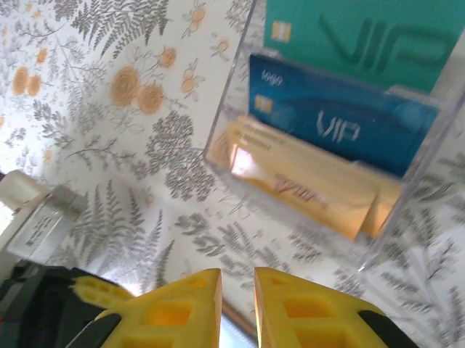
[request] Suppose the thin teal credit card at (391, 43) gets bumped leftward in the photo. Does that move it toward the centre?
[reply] yes
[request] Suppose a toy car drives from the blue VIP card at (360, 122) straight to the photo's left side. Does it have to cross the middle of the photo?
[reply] yes
